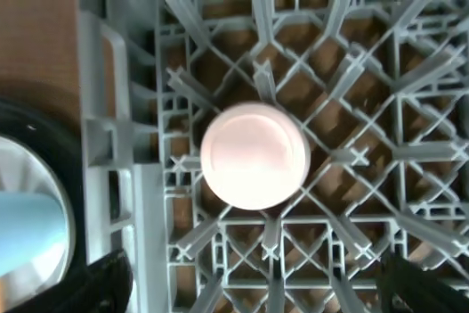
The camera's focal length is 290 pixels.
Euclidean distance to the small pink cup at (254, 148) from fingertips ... 7 centimetres.
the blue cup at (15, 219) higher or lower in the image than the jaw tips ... Higher.
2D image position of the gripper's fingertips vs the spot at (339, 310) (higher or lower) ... Higher.
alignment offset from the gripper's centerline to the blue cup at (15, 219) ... Left 18 centimetres; down 6 centimetres.
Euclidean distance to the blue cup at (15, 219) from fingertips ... 22 centimetres.
